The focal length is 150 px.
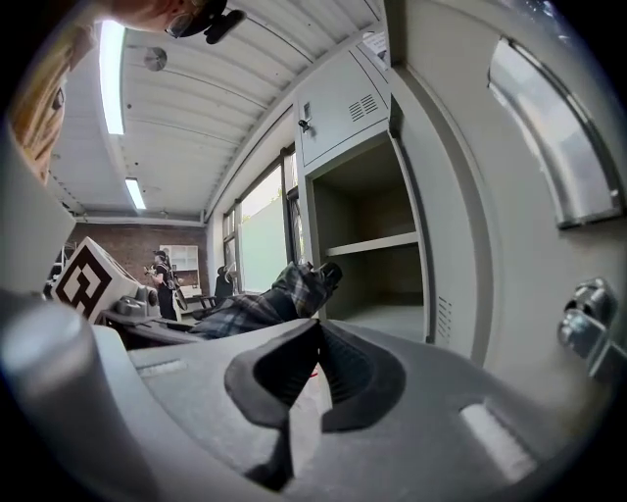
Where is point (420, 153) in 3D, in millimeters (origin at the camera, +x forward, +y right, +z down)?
(160, 146, -131)

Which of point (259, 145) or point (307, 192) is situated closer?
point (307, 192)

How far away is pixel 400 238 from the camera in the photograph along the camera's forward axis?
0.906ft

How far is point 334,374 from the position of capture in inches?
3.05

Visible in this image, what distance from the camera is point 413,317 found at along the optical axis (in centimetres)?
33.6

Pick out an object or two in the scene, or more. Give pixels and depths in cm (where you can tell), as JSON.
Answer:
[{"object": "locker", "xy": [373, 225], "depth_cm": 66.0}, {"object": "door", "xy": [510, 245]}, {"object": "shelf", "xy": [377, 243], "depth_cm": 30.8}, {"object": "umbrella", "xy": [258, 305], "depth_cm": 13.8}]

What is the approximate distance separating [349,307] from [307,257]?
24.6cm

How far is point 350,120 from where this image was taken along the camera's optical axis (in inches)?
11.58

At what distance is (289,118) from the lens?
49.27 inches

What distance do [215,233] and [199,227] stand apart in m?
0.97

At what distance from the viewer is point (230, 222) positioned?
315.0 cm

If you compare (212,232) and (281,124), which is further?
(212,232)

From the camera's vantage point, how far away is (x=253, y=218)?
2.37 meters

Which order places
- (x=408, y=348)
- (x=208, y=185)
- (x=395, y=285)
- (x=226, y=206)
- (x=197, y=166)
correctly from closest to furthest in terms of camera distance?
1. (x=408, y=348)
2. (x=395, y=285)
3. (x=197, y=166)
4. (x=208, y=185)
5. (x=226, y=206)

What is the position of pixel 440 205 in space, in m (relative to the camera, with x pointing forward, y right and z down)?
(0.146, 0.152, -0.052)

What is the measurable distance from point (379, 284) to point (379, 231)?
0.24 meters

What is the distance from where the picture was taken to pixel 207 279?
11.645 ft

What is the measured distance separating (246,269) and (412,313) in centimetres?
269.6
